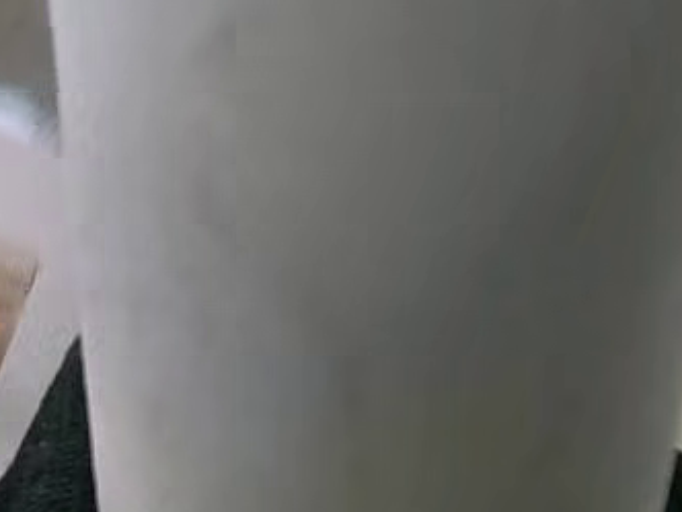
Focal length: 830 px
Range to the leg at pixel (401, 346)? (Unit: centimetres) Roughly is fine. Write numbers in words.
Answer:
Five centimetres
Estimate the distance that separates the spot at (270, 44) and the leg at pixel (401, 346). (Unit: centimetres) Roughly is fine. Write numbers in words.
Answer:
Two centimetres
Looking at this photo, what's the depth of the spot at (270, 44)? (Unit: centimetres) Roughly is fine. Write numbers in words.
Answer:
Five centimetres
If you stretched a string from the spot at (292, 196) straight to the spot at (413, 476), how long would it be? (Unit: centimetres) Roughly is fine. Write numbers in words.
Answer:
Two centimetres
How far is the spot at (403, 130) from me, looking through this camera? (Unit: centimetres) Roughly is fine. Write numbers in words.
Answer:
Five centimetres
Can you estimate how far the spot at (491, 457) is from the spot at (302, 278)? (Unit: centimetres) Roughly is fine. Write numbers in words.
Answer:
Two centimetres
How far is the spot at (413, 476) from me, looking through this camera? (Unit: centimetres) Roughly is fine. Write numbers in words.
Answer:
Six centimetres
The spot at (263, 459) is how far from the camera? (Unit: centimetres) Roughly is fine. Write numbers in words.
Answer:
Six centimetres
